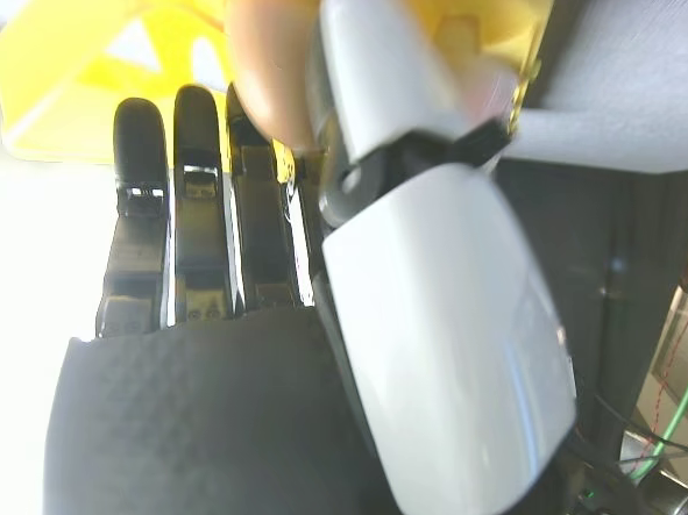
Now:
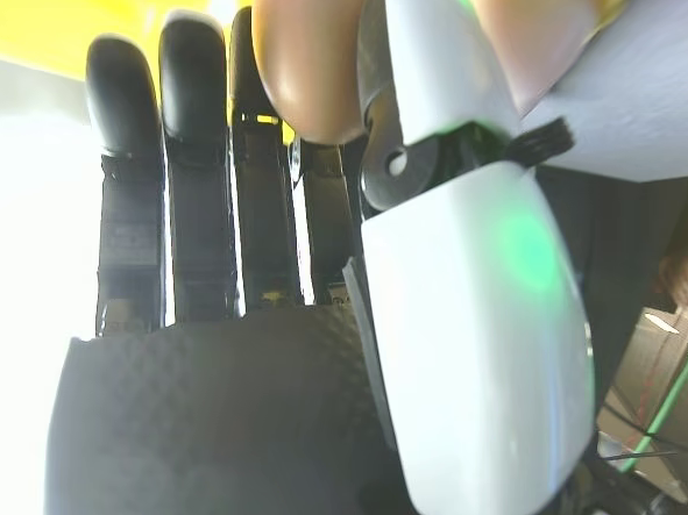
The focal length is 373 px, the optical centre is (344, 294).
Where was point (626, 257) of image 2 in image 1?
[656, 247]
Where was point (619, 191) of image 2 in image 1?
[644, 179]
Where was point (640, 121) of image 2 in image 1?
[633, 125]
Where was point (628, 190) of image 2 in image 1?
[653, 177]
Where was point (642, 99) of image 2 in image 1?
[625, 109]
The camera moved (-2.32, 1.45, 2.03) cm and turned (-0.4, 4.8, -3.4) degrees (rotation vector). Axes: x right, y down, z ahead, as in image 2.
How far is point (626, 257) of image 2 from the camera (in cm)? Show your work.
In image 1: (656, 247)
Lens distortion: too large to triangulate
Depth ~ 94.1 cm
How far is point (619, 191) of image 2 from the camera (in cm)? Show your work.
In image 1: (644, 179)
Lens distortion: too large to triangulate
Depth ~ 91.6 cm
